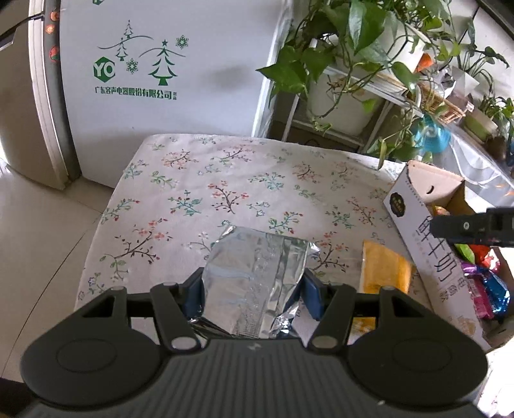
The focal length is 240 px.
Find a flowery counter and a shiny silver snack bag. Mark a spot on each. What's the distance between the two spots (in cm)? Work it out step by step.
Flowery counter: at (193, 192), depth ~ 29.0 cm
Shiny silver snack bag: at (257, 277), depth ~ 12.9 cm
Gap across the image ~ 10.0 cm
Depth gap = 29.0 - 12.9 = 16.1 cm
Straight-line distance = sqrt(gap across the image**2 + depth gap**2) = sqrt(10.0**2 + 16.1**2) = 19.0 cm
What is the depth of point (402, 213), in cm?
30.1
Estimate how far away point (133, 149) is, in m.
0.494
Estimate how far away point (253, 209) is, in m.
0.288
